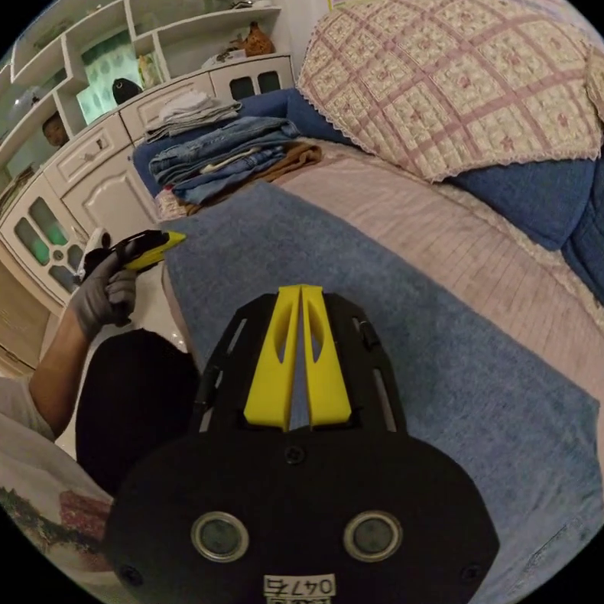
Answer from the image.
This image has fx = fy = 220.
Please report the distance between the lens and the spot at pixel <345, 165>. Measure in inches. About 28.0 inches
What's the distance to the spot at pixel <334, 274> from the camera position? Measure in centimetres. About 43.7 centimetres
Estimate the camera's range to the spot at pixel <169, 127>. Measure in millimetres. About 754 millimetres
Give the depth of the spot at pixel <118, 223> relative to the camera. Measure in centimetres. About 133.4 centimetres
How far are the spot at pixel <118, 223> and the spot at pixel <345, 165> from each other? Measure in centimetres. About 180.3 centimetres
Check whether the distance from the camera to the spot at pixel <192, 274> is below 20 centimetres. No
